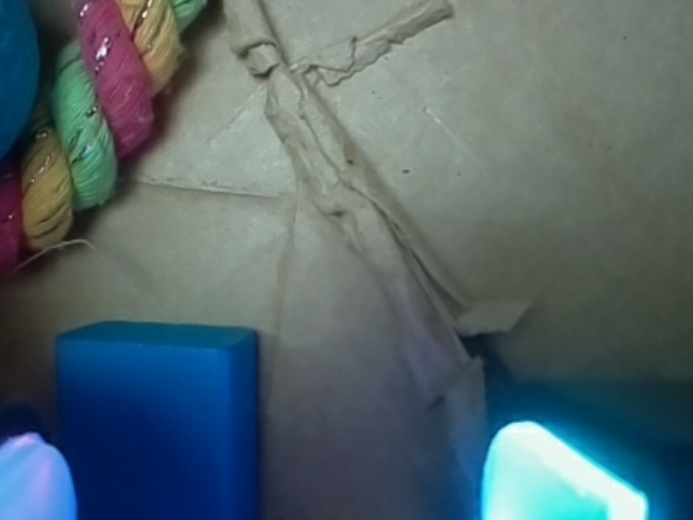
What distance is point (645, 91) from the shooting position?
0.329 ft

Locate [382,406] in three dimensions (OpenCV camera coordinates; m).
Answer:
(0.007, 0.027, 0.106)

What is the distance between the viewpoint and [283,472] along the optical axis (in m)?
0.107

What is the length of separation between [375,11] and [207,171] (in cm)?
4.2

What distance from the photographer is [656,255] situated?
4.06 inches

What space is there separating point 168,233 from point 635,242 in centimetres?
8.3

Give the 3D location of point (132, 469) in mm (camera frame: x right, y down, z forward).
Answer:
(-36, 36, 92)

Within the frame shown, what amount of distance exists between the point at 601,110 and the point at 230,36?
6.6cm

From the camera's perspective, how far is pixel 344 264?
105mm

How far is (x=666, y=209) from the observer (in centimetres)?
10.2

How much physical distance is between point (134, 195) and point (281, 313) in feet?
0.120

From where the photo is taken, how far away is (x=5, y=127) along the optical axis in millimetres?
78

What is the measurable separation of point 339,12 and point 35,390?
96 millimetres

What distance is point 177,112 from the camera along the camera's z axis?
0.336 ft

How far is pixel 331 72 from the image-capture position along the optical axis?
101 mm

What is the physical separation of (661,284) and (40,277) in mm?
115

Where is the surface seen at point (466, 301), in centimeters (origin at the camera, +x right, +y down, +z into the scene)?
(2.1, 0.7, 10.4)

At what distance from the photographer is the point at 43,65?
89 mm
